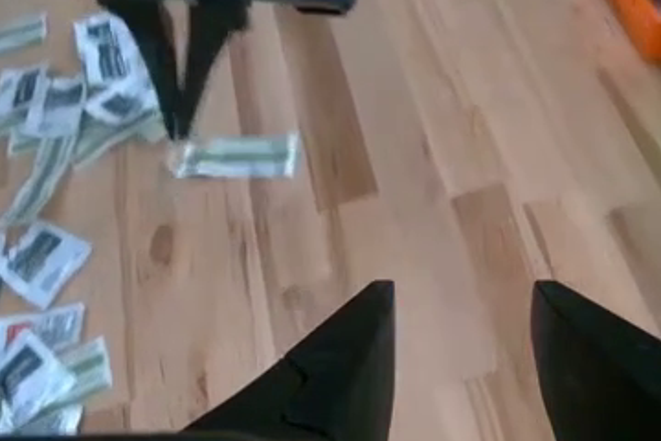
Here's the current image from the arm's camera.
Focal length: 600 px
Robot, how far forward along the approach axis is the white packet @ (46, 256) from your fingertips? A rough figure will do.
27 cm.

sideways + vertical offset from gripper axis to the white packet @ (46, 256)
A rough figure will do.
27 cm to the left, 12 cm down.

